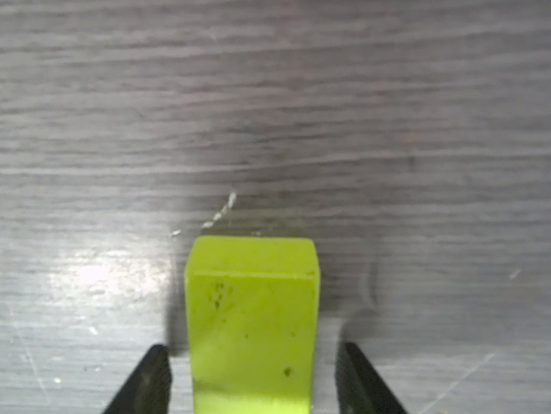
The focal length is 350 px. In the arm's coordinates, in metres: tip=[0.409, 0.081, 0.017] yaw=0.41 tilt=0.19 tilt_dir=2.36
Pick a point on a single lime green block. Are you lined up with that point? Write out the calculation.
Single lime green block: at (250, 311)
Going straight down, the gripper lands at: (263, 360)
Offset right in the picture ≈ -0.002 m
Offset up in the picture ≈ 0.027 m
Picture right, in the arm's axes = (cos(yaw), sin(yaw)) = (cos(0.41), sin(0.41)) = (0.917, 0.399)
Picture up, in the arm's axes = (-sin(yaw), cos(yaw)) = (-0.399, 0.917)
Move = offset right * picture right + offset up * picture up = -0.002 * (0.917, 0.399) + 0.027 * (-0.399, 0.917) = (-0.013, 0.024) m
Target = tip + move = (0.409, 0.081) + (-0.013, 0.024) = (0.396, 0.105) m
Distance to move = sqrt((-0.013)^2 + 0.024^2) = 0.027 m
Lined up (within 0.02 m)? 0.027 >= 0.02, so no
